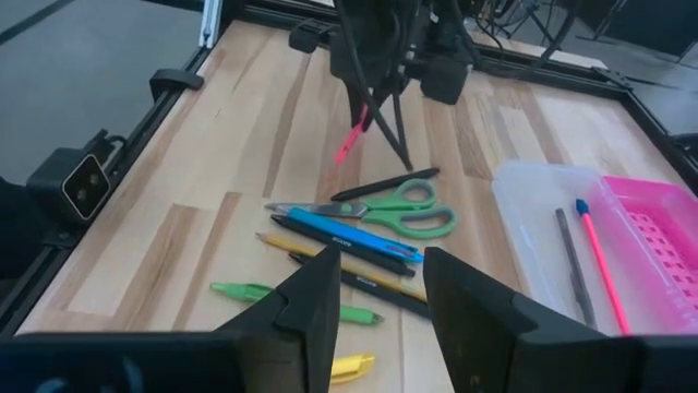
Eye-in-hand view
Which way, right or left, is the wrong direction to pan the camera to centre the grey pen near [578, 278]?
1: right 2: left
2
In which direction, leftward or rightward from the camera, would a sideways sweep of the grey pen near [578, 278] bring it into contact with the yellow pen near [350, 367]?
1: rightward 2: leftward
2
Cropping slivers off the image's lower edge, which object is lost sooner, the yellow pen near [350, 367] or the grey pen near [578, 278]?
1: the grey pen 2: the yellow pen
2
